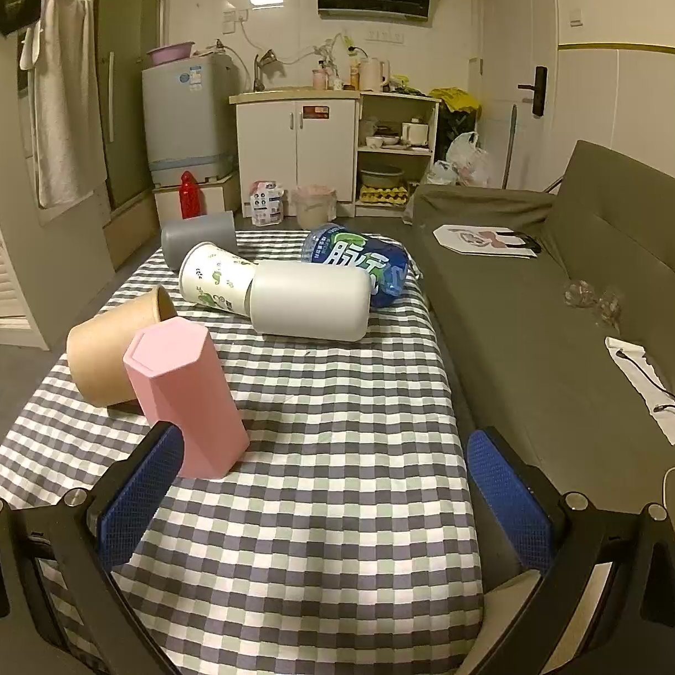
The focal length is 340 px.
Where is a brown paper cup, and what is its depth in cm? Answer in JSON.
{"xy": [98, 343], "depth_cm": 20.9}
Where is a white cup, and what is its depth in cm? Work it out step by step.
Pixel: (215, 278)
Opposite edges: (210, 306), (224, 250)
Span in pixels = √((224 − 210)² + (306 − 250)²) = 58 px
Real span ≈ 6.0 cm
Depth = focal length × real span ÷ span in pixels = 340 × 6.0 ÷ 58 = 35.2 cm
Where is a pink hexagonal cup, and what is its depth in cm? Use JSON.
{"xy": [172, 361], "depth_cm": 16.4}
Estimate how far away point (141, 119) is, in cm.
154.9
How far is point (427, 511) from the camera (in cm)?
18.5
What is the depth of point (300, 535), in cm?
17.6
